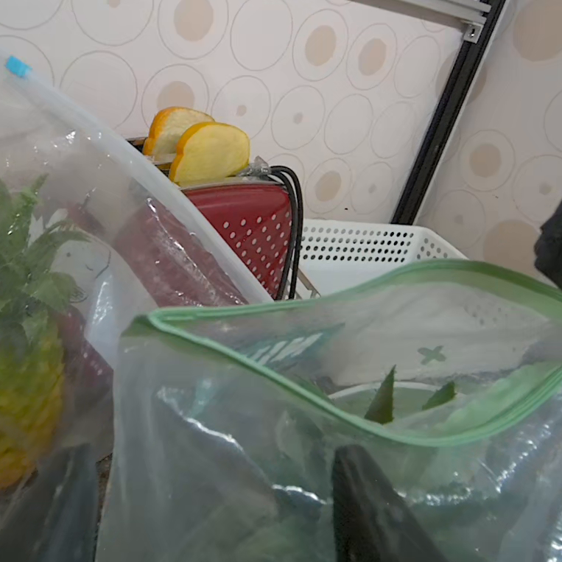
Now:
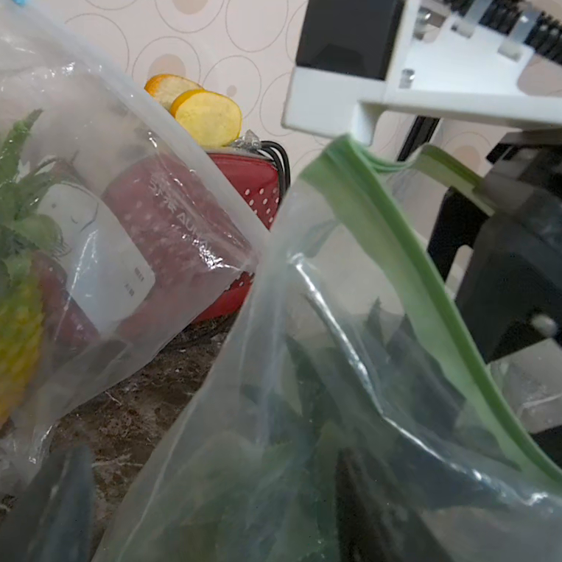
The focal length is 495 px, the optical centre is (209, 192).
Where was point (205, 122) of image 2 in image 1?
[213, 153]
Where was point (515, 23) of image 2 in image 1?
moved
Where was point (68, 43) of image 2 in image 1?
[66, 111]
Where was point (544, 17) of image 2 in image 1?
moved
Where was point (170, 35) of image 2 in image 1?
[176, 63]
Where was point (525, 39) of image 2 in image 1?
moved
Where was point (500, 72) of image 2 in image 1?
moved
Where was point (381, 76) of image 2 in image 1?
moved
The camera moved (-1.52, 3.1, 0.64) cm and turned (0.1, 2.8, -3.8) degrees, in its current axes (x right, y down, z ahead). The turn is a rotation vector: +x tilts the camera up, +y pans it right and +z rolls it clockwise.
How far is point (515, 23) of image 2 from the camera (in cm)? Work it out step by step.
Same point in image 1: it moved, so can't triangulate
Estimated depth: about 14.4 cm
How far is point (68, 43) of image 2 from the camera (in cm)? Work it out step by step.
Same point in image 1: (66, 111)
Lens distortion: small, but non-square pixels can throw off triangulation
Estimated depth: about 29.5 cm
